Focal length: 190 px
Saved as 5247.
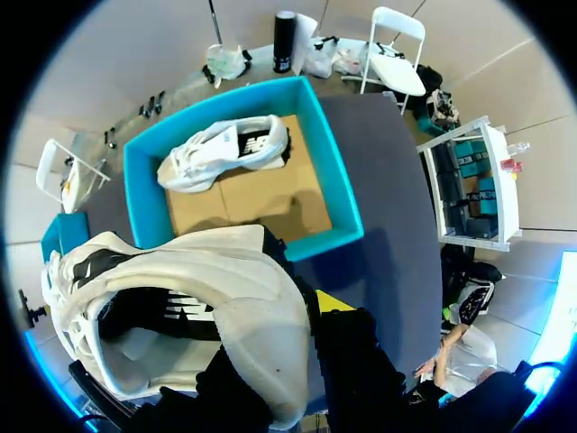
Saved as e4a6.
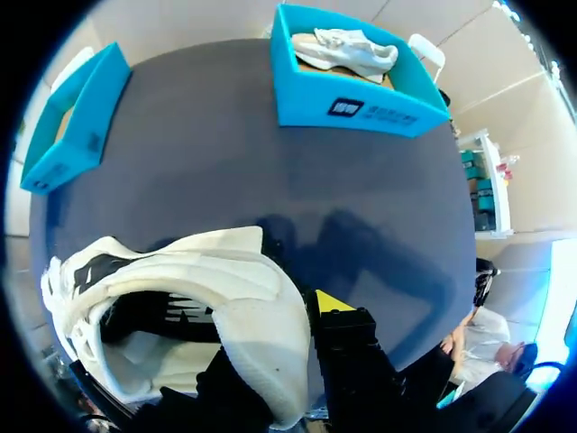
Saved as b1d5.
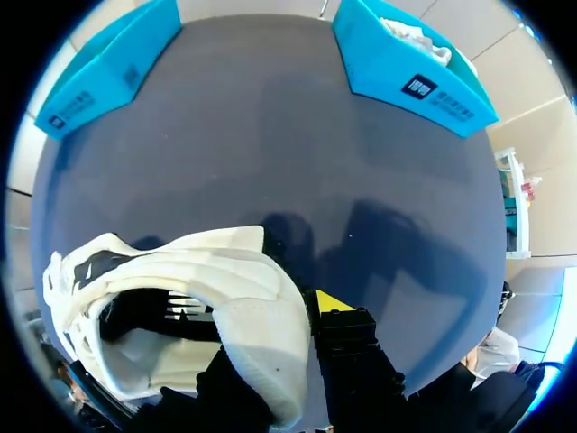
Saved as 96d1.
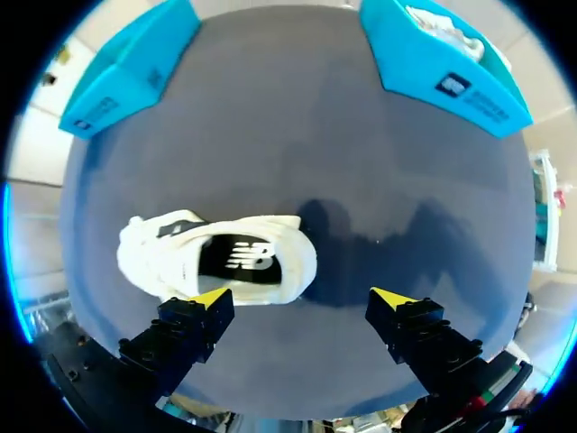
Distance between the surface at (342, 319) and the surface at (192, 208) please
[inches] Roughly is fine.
10 inches.
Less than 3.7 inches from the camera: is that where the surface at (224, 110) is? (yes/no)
No.
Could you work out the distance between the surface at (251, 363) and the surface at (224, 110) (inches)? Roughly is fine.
16 inches.
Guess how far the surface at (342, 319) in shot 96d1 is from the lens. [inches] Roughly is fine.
9 inches.
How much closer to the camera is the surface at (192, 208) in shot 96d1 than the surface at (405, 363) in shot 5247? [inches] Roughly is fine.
9 inches.
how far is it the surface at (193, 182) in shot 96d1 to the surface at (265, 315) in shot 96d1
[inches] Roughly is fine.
8 inches.
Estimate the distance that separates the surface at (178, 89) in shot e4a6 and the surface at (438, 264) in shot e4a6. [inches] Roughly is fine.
30 inches.
